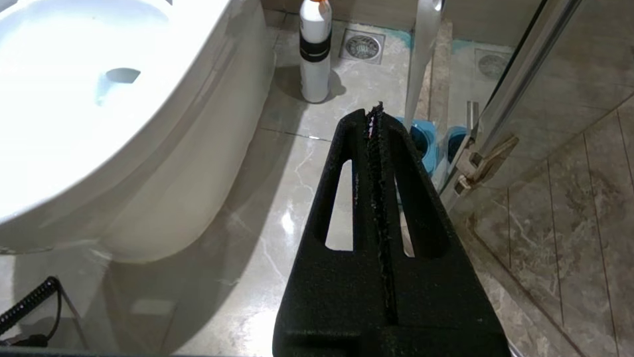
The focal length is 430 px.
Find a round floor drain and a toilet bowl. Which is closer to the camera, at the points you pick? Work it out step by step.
Round floor drain: at (361, 46), depth ≈ 98.7 cm
Toilet bowl: at (87, 60), depth ≈ 63.7 cm
Comparison: 63.7 < 98.7
Closer: toilet bowl
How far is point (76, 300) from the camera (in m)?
0.691
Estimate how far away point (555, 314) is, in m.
0.654
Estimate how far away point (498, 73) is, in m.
0.416
